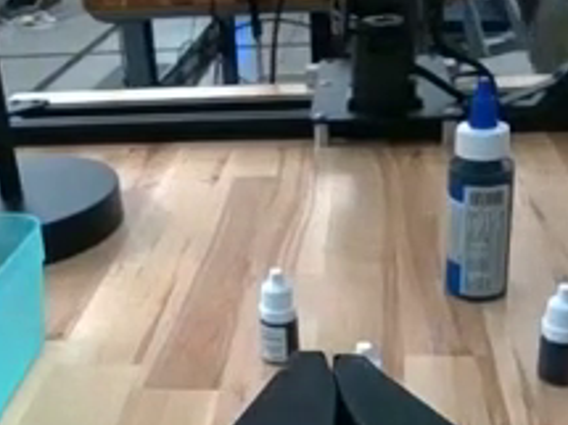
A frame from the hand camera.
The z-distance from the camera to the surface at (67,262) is 55.4 centimetres.
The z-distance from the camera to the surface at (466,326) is 45.1 centimetres.
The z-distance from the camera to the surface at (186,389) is 41.0 centimetres.
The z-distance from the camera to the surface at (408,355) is 42.9 centimetres.
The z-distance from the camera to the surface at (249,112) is 79.3 centimetres.
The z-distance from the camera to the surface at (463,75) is 80.7 centimetres.
